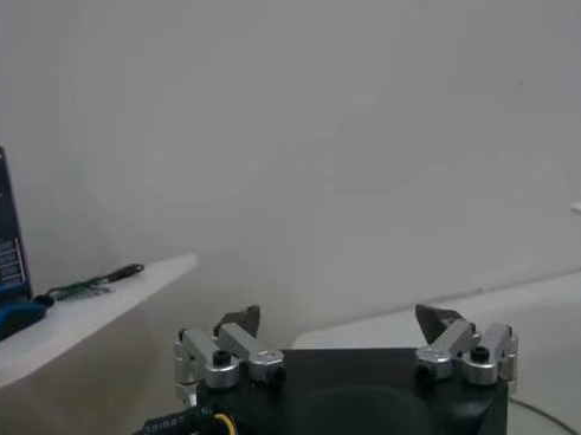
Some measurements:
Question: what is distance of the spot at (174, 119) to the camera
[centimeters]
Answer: 71.3

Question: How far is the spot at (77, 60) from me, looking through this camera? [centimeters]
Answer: 73.4

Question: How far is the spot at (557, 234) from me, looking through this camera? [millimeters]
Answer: 607

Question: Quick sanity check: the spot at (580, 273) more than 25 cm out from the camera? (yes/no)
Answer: Yes.

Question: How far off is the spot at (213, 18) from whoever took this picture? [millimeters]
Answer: 668

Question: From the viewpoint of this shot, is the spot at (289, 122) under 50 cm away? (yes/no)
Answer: No.

